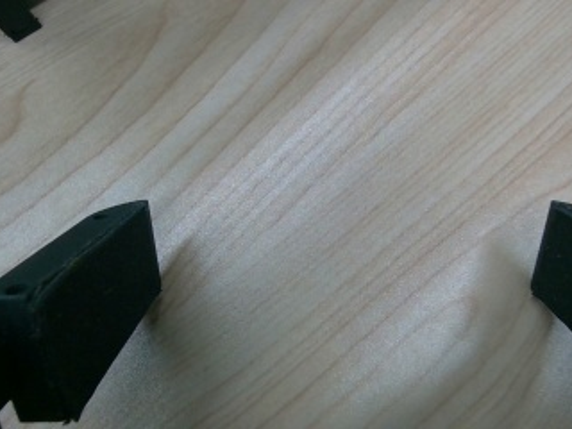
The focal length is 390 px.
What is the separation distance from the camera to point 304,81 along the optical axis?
11.7cm

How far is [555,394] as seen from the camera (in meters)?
0.083

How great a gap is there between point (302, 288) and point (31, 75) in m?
0.106

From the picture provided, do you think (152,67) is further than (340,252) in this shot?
Yes

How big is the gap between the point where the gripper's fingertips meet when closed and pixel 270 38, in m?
0.068

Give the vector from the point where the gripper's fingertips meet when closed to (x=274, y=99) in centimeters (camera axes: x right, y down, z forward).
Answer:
(-2.1, -4.2, 0.3)

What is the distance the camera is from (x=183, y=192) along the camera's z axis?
0.352 ft

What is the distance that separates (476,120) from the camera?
0.356ft

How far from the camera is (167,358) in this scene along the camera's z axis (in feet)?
0.304

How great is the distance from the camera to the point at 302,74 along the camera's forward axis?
0.118 metres

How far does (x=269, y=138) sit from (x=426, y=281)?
2.27 inches

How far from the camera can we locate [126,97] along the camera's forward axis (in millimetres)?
119

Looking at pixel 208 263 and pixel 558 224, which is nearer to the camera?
pixel 558 224

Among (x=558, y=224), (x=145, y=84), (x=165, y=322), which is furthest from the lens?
(x=145, y=84)

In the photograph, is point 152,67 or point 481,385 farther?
point 152,67

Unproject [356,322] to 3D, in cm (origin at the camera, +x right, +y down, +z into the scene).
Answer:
(1.7, 2.6, 9.2)

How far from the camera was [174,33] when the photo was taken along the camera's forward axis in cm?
12.7

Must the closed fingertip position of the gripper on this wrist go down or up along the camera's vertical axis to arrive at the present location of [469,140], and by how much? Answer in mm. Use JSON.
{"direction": "up", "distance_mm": 29}

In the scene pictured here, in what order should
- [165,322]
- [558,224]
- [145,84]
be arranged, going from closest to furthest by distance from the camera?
[558,224] < [165,322] < [145,84]

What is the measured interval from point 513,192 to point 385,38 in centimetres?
6.2

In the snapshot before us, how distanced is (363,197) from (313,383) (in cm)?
4.8

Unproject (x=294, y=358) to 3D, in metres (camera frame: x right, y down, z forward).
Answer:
(0.002, 0.034, 0.090)

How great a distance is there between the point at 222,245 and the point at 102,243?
3.6 cm

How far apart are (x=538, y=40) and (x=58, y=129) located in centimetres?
14.9

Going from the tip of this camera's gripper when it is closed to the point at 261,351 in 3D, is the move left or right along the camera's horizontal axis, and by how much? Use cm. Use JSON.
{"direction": "left", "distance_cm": 2.3}

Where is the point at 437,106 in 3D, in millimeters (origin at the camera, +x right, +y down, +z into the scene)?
(45, -32, 111)

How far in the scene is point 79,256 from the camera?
0.064 m
